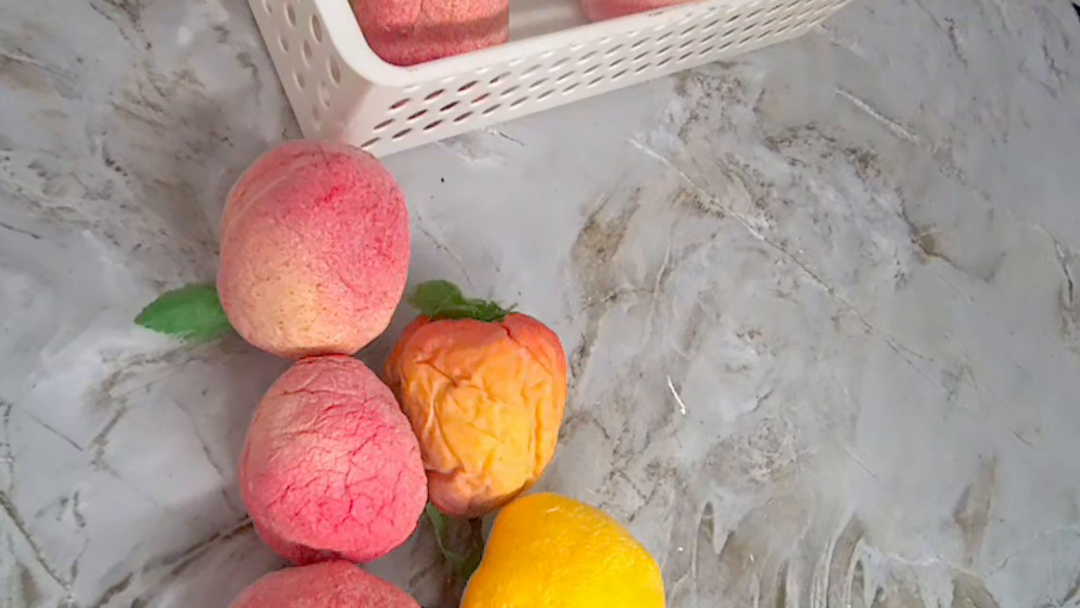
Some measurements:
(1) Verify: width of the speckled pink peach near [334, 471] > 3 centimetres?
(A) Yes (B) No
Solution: A
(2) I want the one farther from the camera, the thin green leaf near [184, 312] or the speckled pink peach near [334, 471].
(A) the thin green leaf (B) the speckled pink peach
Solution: A
